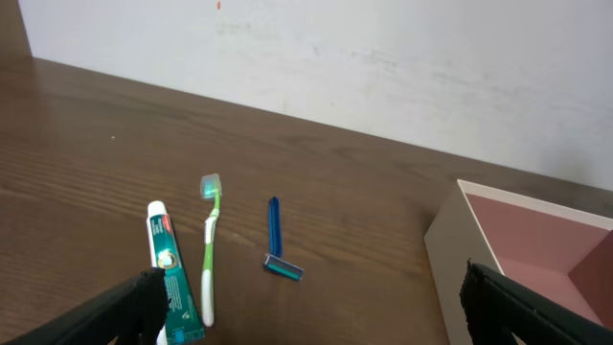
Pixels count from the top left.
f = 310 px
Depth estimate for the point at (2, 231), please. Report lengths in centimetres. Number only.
27.3
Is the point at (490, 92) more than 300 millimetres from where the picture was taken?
Yep
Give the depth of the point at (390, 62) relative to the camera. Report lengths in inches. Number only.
21.6
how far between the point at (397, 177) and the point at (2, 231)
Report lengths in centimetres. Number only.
47.6
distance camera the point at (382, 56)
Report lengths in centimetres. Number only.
54.3
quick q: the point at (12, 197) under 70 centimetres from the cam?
Yep
